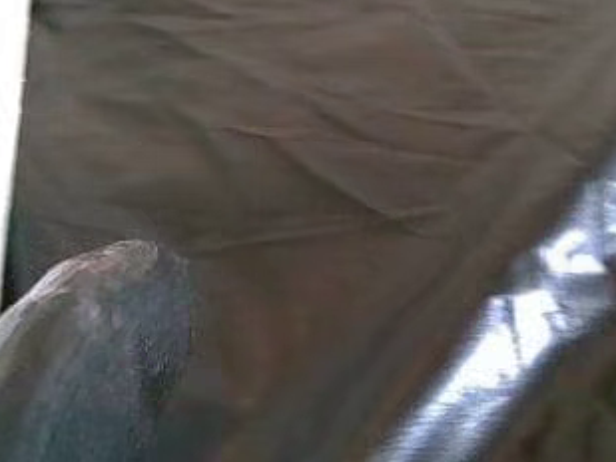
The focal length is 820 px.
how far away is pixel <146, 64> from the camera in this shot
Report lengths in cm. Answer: ~31.8 centimetres
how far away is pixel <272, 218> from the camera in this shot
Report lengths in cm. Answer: ~25.5 centimetres
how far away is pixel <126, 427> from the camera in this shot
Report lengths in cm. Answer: ~7.8 centimetres
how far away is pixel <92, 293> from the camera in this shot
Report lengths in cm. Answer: ~8.0 centimetres
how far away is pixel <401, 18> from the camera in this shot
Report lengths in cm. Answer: ~33.2 centimetres
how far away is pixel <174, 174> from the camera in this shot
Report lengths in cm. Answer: ~27.0 centimetres
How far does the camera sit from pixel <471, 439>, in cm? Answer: ~20.2 centimetres
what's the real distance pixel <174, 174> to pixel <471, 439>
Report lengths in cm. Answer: ~13.0 centimetres
